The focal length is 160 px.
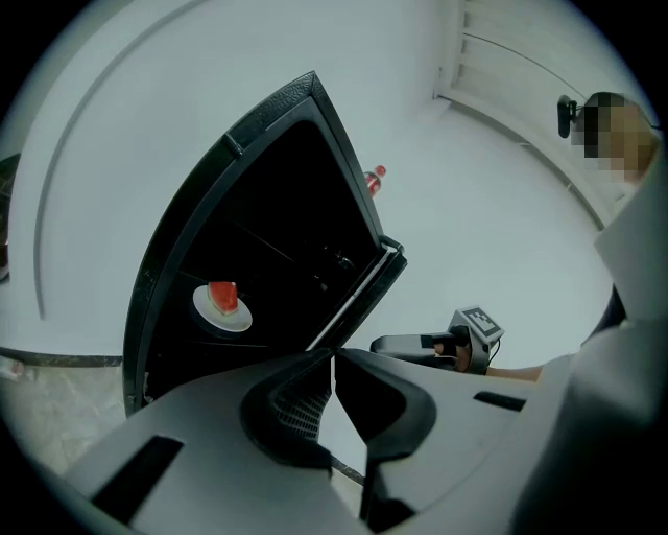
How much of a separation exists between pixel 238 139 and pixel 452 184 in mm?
1010

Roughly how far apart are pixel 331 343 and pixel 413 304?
18.31 inches

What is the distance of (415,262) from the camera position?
2.229ft

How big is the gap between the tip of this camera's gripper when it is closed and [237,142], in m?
0.187

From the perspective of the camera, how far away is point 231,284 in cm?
33.7

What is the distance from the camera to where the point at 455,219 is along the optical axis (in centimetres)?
67.3

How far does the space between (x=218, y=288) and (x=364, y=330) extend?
59.9 centimetres

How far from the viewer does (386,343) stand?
0.632ft

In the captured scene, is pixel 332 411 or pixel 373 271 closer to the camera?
pixel 373 271

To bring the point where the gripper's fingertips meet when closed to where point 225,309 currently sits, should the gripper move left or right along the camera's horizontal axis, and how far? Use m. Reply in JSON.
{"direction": "left", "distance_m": 0.259}

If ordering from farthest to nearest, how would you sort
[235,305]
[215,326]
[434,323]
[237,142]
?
[434,323] → [235,305] → [215,326] → [237,142]

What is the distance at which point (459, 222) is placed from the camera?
0.669 meters

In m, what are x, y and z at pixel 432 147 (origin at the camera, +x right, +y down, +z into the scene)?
(0.582, -0.717, 0.706)

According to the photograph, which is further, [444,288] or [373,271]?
[444,288]

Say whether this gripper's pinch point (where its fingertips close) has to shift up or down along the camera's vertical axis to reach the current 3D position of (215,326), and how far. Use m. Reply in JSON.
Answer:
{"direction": "down", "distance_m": 0.064}

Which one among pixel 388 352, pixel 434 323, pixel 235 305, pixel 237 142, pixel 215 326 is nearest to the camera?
pixel 237 142

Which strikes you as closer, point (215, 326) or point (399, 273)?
point (215, 326)

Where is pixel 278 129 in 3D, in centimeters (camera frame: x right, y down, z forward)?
(-5.3, -13.3, 11.6)

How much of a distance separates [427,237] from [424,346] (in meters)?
0.658

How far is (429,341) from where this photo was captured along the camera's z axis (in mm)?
176

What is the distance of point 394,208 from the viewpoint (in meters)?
0.706

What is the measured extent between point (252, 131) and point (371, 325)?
737mm

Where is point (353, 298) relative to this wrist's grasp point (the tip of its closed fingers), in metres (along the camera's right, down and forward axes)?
(0.040, 0.020, 0.280)

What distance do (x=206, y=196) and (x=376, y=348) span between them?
252mm

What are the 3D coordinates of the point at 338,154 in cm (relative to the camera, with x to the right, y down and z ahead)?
(0.6, -14.4, 17.2)

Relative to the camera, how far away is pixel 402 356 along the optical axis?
0.173 m

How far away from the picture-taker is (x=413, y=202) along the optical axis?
705 millimetres
